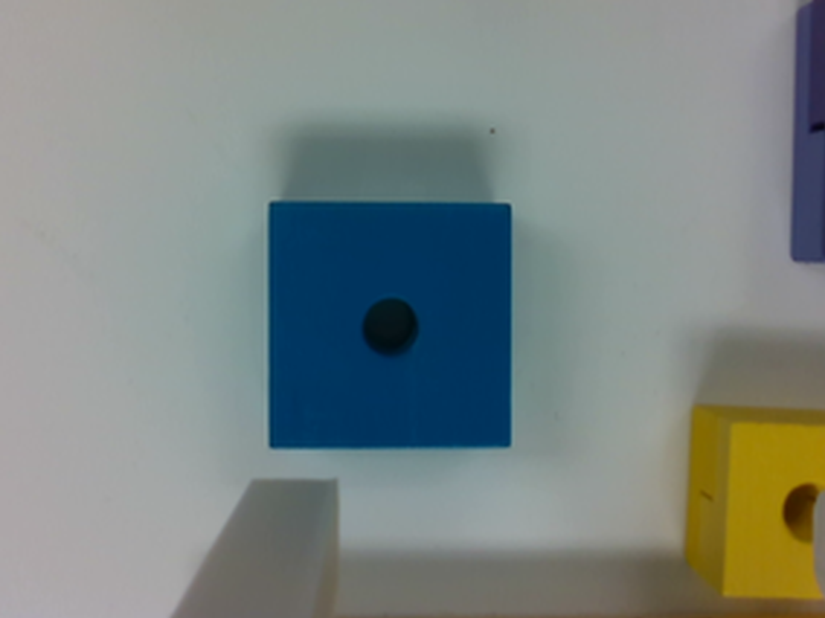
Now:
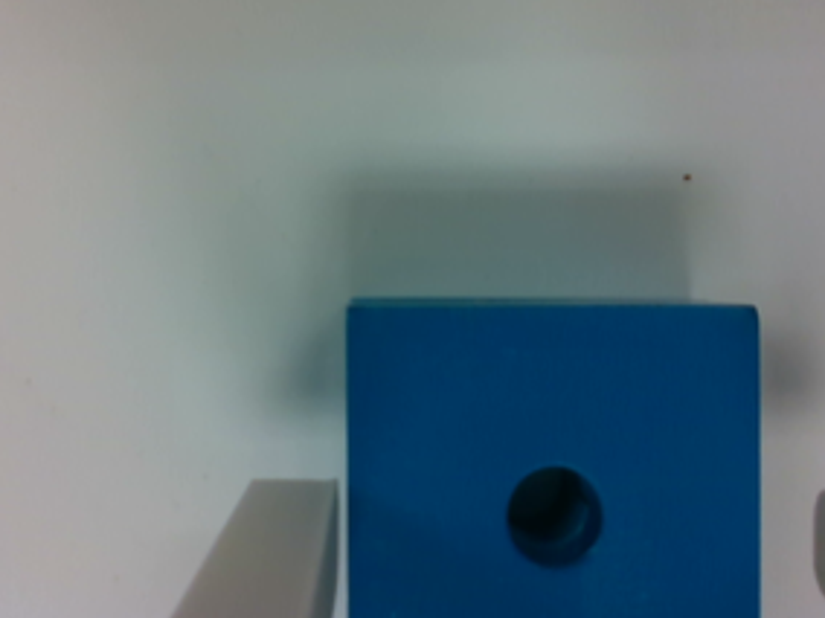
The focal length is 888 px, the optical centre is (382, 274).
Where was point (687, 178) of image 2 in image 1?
[492, 131]
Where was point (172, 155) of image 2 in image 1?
[163, 110]
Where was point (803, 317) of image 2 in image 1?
[563, 217]
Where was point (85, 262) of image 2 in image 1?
[107, 177]
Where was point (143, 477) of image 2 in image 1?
[144, 314]
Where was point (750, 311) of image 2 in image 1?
[507, 207]
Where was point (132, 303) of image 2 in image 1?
[137, 204]
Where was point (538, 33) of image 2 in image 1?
[397, 34]
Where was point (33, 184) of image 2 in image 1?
[74, 127]
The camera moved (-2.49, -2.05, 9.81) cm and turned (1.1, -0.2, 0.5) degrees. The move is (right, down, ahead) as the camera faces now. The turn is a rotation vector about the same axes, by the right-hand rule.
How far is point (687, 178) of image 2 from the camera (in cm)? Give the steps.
Same point in image 1: (492, 131)
Lens distortion: small
Corrected for the turn = (492, 131) rotated by (-1.1, 0.2, -0.5) degrees = (494, 147)
Shift in x = 494 - 687 = -193 px
Pixels from centre = 494 - 382 = 112 px
Depth = (focal length · move right - pixels from centre · move ahead) / shift = (888 · (-2.49) - 112 · 9.81) / (-193) = (-2211.12 - 1098.72) / (-193) = -3309.84 / (-193) = 17.1 cm
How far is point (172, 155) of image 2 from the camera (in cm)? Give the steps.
Same point in image 1: (163, 110)
Lens distortion: small
Corrected for the turn = (163, 110) rotated by (-1.1, 0.2, -0.5) degrees = (166, 130)
Shift in y = 130 - 155 = -25 px
Pixels from centre = 130 - 274 = -144 px
Depth = (focal length · move down - pixels from centre · move ahead) / shift = (888 · (-2.05) - (-144) · 9.81) / (-25) = (-1820.4 - (-1412.64)) / (-25) = -407.76 / (-25) = 16.3 cm
